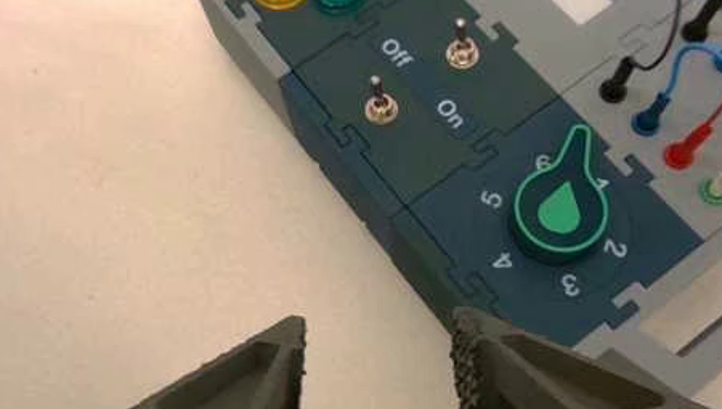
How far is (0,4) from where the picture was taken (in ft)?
1.666

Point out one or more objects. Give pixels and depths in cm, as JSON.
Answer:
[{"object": "green knob", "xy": [562, 207], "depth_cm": 31.9}]

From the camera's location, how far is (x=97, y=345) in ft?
1.357

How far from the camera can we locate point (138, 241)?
0.435m

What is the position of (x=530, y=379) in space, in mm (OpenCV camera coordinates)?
(25, 26, 101)

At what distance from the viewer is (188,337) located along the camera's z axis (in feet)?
1.349

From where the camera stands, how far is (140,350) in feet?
1.348

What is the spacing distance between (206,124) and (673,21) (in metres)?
0.289

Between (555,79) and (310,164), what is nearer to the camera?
(555,79)

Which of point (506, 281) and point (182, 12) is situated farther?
point (182, 12)

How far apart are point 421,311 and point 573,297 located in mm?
111

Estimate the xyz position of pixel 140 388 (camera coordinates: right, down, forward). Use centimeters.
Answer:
(-13.2, 11.1, 40.3)

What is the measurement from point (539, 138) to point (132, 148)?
26.9cm

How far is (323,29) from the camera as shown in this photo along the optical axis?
37.7 centimetres

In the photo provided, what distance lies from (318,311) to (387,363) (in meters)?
0.051

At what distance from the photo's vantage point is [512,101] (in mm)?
353

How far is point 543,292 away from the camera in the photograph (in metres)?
0.319

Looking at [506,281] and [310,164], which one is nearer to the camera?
[506,281]
